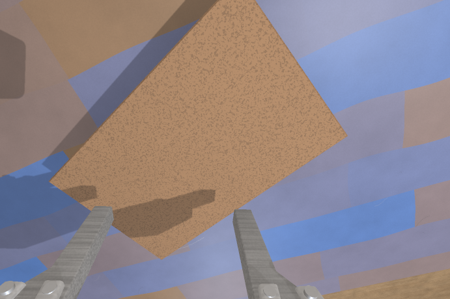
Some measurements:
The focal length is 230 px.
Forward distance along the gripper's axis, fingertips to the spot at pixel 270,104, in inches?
About 1.1 in
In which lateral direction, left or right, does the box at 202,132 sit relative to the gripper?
Right
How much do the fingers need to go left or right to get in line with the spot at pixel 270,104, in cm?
Right 5.5 cm
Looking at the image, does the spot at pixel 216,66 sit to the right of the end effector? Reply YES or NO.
YES
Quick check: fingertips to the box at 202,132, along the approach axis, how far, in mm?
About 29 mm
